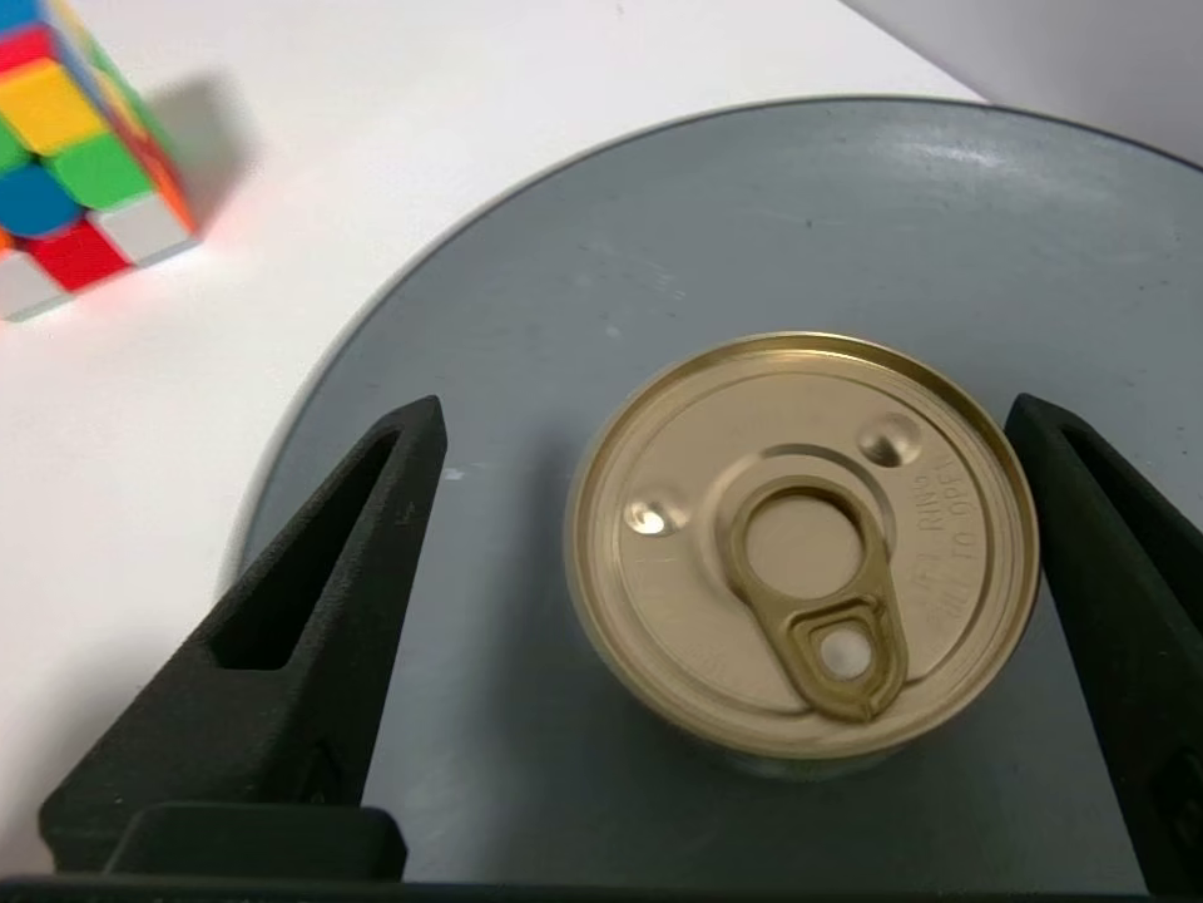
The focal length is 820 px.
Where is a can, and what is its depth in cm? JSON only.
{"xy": [803, 541], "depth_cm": 10.7}
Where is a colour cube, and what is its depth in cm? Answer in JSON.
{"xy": [8, 148], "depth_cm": 19.1}
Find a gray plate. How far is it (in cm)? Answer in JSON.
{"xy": [981, 236], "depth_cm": 20.1}
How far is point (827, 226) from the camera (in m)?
0.206
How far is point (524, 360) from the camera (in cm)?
19.1
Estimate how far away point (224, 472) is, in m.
0.198
